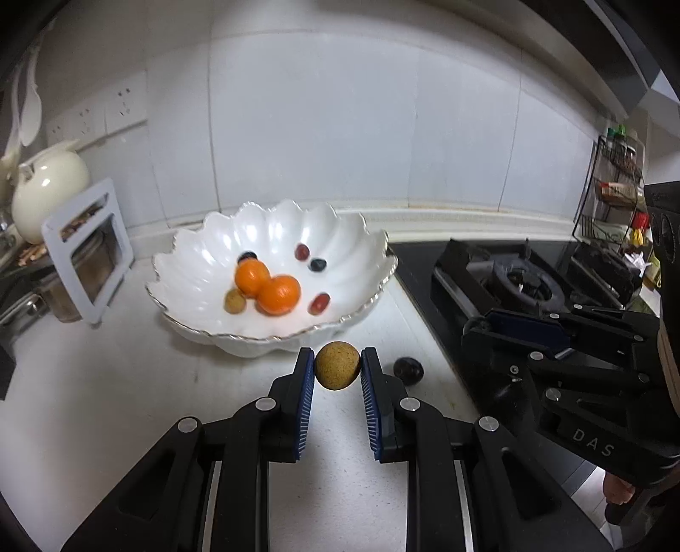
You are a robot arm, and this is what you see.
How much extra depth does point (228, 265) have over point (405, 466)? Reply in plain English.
Point (228, 265) is 0.180 metres farther back.

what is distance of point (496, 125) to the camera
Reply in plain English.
The camera is 0.383 metres from point (496, 125).

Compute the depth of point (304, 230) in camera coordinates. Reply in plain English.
Estimated at 0.397 metres.

